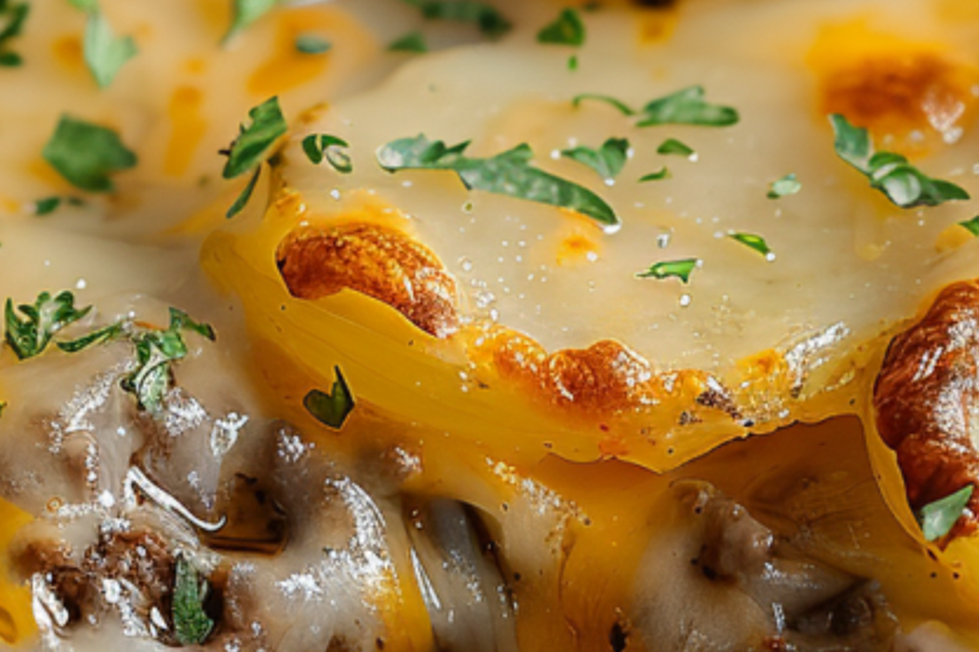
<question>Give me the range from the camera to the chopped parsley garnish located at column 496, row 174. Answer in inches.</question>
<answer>8.5 in</answer>
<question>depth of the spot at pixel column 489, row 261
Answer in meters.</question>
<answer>0.212 m</answer>
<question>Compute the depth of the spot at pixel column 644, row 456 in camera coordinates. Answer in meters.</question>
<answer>0.208 m</answer>
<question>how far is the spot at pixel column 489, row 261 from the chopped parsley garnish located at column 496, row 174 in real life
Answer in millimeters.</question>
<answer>7 mm</answer>
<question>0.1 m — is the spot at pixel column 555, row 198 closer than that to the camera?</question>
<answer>No</answer>
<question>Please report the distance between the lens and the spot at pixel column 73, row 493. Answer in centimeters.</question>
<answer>20.7 cm</answer>
